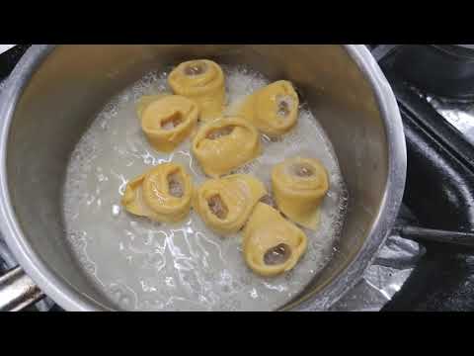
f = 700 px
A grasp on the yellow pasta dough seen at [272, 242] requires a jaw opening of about 0.032 m.
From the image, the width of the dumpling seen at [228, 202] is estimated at 0.029 m.
